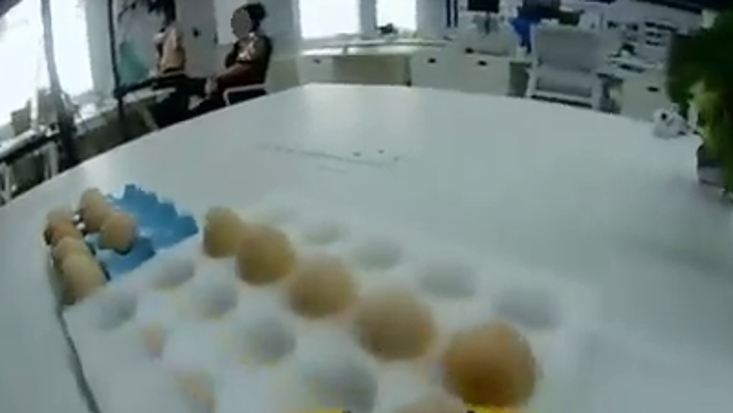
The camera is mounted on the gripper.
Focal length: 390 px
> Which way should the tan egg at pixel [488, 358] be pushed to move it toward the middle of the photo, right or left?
Left
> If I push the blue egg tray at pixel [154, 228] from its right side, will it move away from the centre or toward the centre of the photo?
Away from the centre
